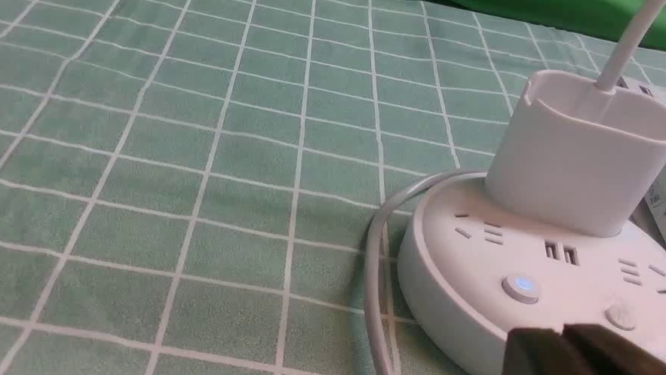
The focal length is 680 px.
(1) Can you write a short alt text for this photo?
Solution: A rounded white power strip with a large plug and a grey cord sits on a green checked tablecloth.
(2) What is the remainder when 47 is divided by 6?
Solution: The remainder is 5
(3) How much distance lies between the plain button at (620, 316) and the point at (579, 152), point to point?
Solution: 0.073 m
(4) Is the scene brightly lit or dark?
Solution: Bright
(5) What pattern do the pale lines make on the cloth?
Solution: A grid of squares
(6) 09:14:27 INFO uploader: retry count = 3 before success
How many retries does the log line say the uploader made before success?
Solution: The uploader made 3 retries before success.
